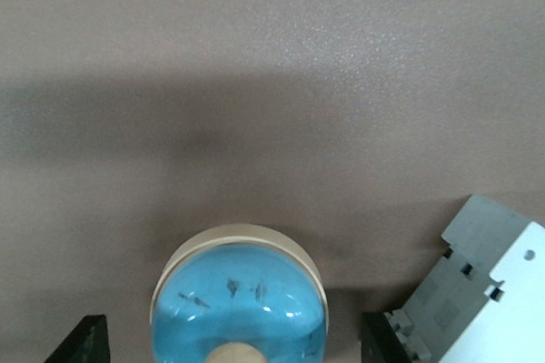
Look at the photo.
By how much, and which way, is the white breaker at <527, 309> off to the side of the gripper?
Right 8.8 cm
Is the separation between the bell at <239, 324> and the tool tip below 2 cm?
No
